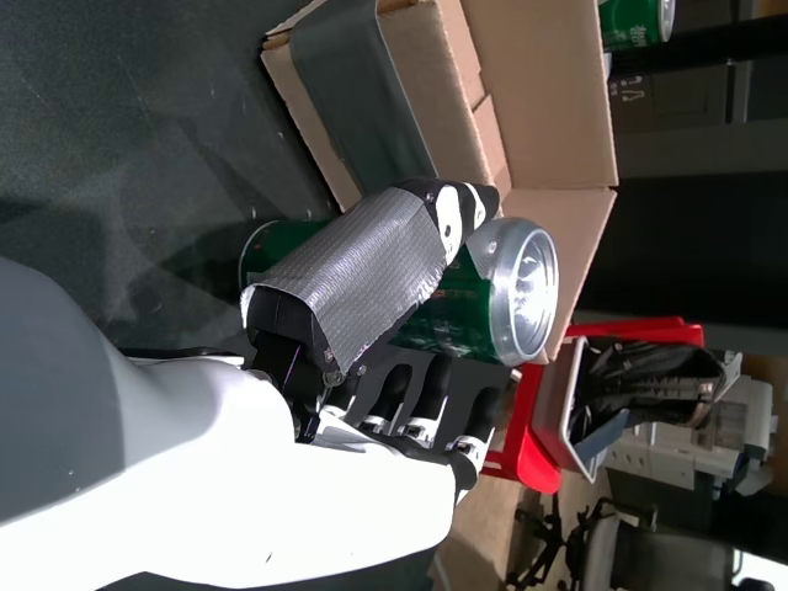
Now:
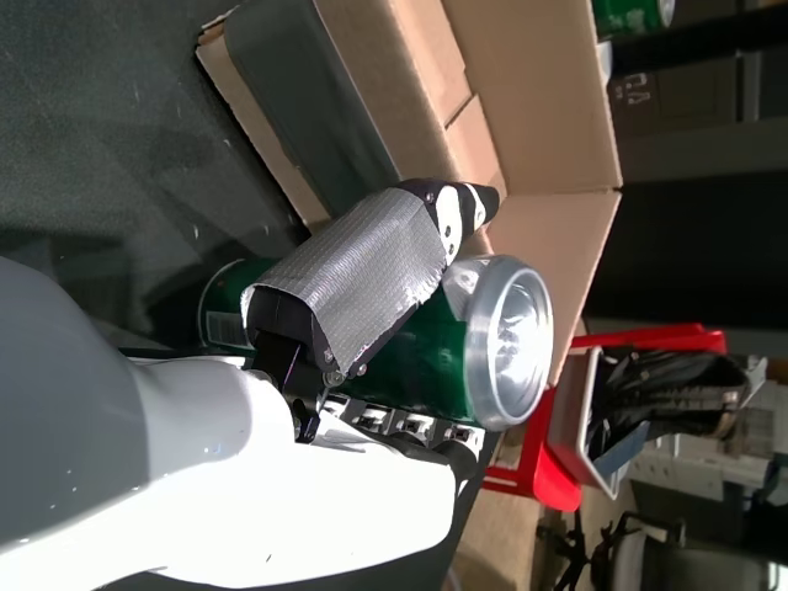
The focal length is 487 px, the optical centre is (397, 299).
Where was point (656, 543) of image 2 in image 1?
[629, 527]
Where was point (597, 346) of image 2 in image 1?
[583, 336]
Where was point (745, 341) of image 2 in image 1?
[723, 336]
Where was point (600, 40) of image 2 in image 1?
[604, 51]
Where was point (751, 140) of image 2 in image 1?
[739, 142]
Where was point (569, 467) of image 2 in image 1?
[551, 451]
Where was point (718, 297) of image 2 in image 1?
[700, 293]
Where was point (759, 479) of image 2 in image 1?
[729, 470]
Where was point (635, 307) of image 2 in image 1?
[620, 300]
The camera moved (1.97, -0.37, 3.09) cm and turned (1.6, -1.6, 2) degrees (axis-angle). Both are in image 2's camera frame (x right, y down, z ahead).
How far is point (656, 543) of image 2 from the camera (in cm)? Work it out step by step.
Match in image 1: (629, 527)
Lens distortion: small
With the camera's turn undone = (629, 527) rotated by (-1.6, 1.6, -2) degrees = (658, 538)
Parallax in y = 538 - 543 = -5 px, too small to triangulate
Estimated depth ≈ 240.9 cm
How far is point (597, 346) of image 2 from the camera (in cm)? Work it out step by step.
Match in image 1: (583, 336)
Lens distortion: small
With the camera's turn undone = (583, 336) rotated by (-1.6, 1.6, -2) degrees = (601, 343)
Parallax in x = 601 - 597 = 4 px, too small to triangulate
Estimated depth ≈ 120.9 cm
